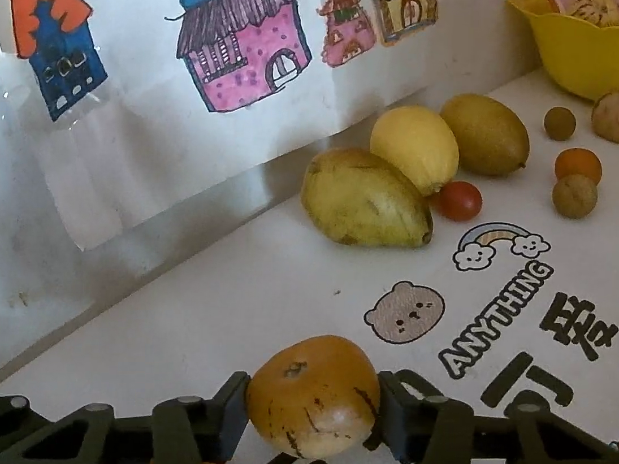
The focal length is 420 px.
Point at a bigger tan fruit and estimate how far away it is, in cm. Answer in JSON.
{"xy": [312, 396], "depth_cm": 11.9}
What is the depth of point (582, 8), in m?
0.240
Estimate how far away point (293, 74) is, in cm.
23.7
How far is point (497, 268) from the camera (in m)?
0.207
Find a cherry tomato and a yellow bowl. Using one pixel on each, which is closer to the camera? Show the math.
Cherry tomato: pixel (459, 200), depth ≈ 23.0 cm
Yellow bowl: pixel (608, 56), depth ≈ 25.5 cm
Depths: 23.0 < 25.5
Closer to the camera: cherry tomato
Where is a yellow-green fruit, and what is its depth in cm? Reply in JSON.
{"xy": [365, 200], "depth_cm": 21.0}
